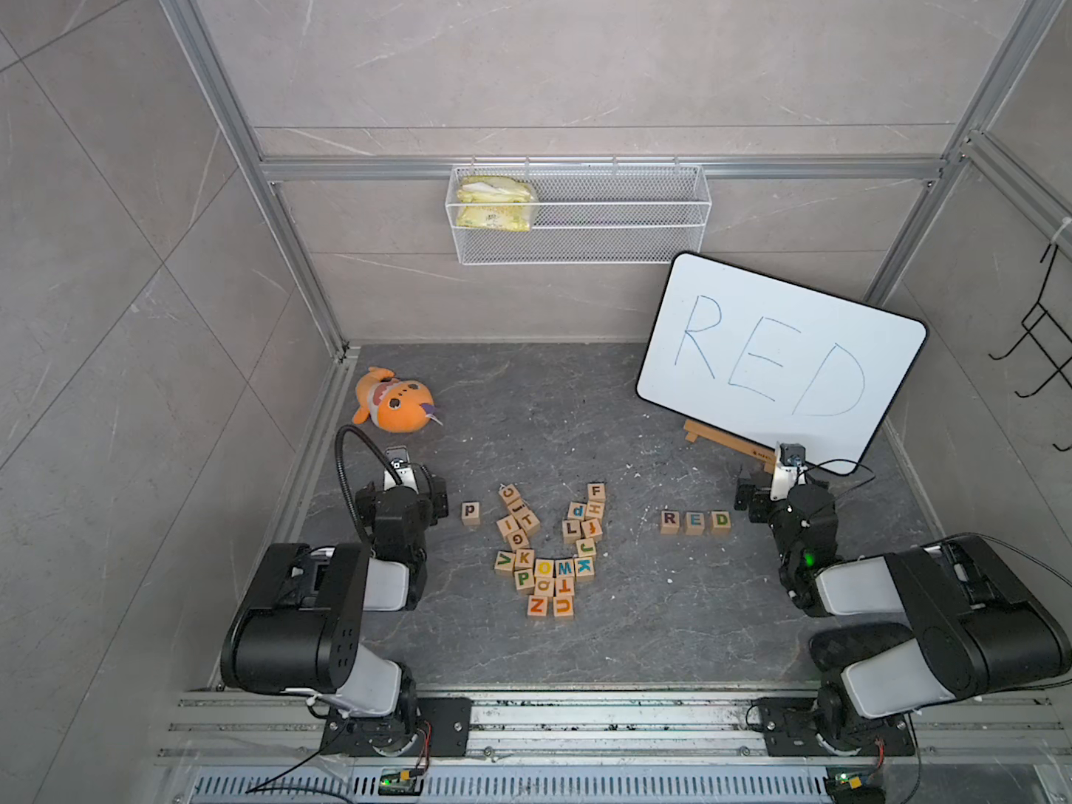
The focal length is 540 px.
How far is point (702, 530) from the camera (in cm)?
92.4
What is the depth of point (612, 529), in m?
0.946
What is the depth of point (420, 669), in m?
0.806
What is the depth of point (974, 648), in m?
0.441
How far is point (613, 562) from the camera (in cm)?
90.8
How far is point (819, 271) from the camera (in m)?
1.125
